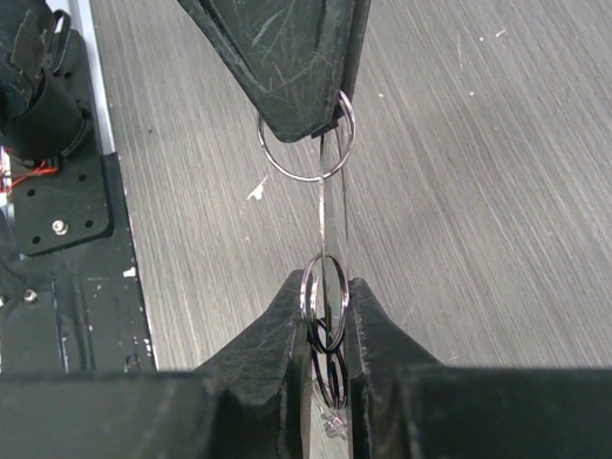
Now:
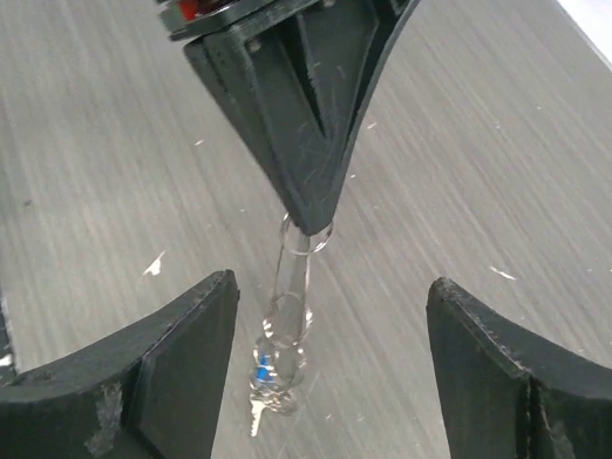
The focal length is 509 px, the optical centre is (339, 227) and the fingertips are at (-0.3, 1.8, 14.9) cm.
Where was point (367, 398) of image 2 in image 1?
[464, 336]
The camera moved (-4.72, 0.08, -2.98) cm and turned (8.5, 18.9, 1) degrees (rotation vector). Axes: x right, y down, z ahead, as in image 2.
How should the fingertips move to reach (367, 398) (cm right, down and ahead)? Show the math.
Match in image 1: (464, 336)
Lens distortion: small
Corrected for the turn = (464, 336) rotated by (-8.5, -18.9, -1) degrees = (298, 414)
Parallax in x = 298 - 367 = -69 px
Pixels from centre = 298 - 339 = -41 px
Depth = (focal length * move right - pixels from centre * move ahead) / parallax = (509 * (-4.72) - (-41) * (-2.98)) / (-69) = (-2402.48 - 122.18) / (-69) = -2524.66 / (-69) = 36.6 cm
Right of the camera = (x - centre x) * depth / focal length = (367 - 339) * 36.6 / 509 = 2.0 cm
Down from the camera = (y - centre y) * depth / focal length = (398 - 227) * 36.6 / 509 = 12.3 cm
From the fingertips = (right, down, depth) - fingertips = (2.0, 12.3, 36.6) - (-0.3, 1.8, 14.9) = (2.3, 10.5, 21.7) cm
Would closing now pinch that exact spot? no
